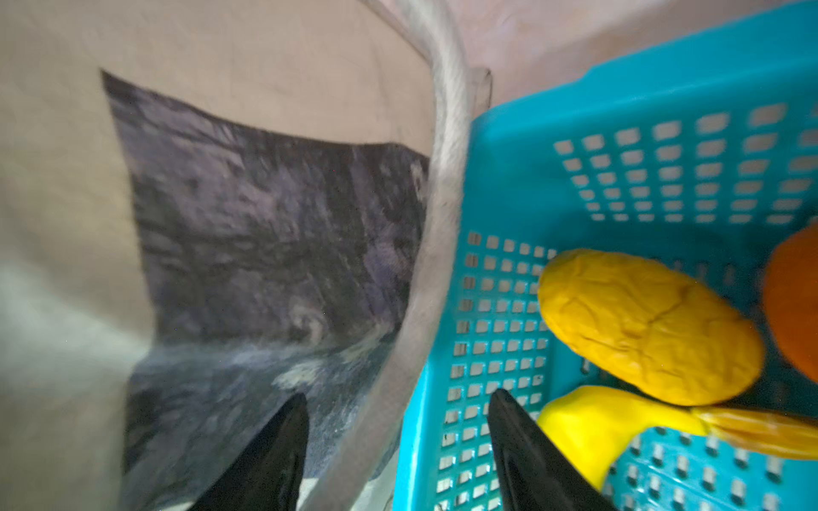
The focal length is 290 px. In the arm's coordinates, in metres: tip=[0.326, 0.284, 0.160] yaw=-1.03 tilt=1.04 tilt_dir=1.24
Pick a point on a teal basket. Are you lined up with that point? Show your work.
Teal basket: pixel (660, 160)
Spot straight below the gripper: (546, 366)
Gap right in the picture ≈ 0.073 m
Gap up in the picture ≈ 0.081 m
Picture right, in the arm's axes = (cos(yaw), sin(yaw)) = (cos(-1.03), sin(-1.03)) = (0.515, -0.857)
Picture up, in the arm's axes = (-sin(yaw), cos(yaw)) = (0.857, 0.515)
Move = gap right · picture right + gap up · picture up = 0.073 · (0.515, -0.857) + 0.081 · (0.857, 0.515) = (0.107, -0.021) m
New position = tip + move = (0.326, 0.284) + (0.107, -0.021) = (0.433, 0.263) m
Distance to move = √(0.107² + (-0.021)²) = 0.109 m
Lined up (within 0.02 m)? 0.109 ≥ 0.02, so no
